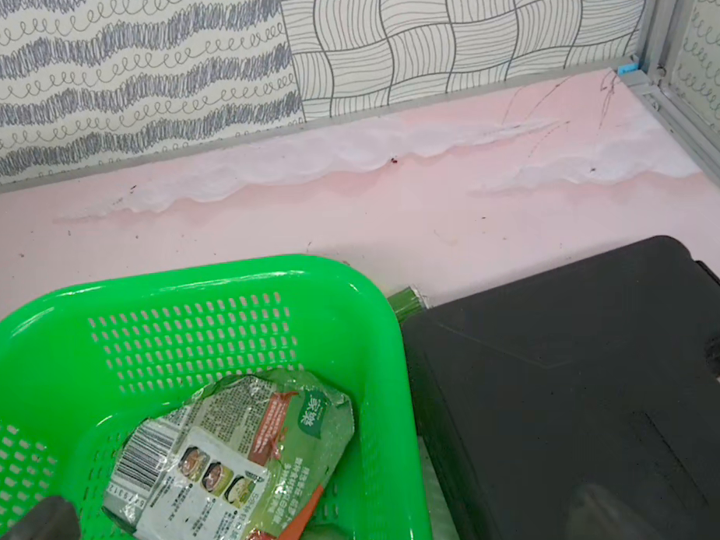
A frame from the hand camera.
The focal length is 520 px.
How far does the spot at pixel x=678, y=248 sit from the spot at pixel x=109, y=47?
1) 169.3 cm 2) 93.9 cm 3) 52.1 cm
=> 3) 52.1 cm
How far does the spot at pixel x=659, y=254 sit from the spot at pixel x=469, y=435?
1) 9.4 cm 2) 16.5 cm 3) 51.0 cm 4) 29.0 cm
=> 2) 16.5 cm
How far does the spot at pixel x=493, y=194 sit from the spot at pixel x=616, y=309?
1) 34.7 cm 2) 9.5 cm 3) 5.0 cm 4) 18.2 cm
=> 4) 18.2 cm
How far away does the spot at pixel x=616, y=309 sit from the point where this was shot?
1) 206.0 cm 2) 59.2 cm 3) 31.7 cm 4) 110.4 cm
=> 3) 31.7 cm
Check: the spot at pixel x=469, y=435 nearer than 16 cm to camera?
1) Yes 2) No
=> 2) No
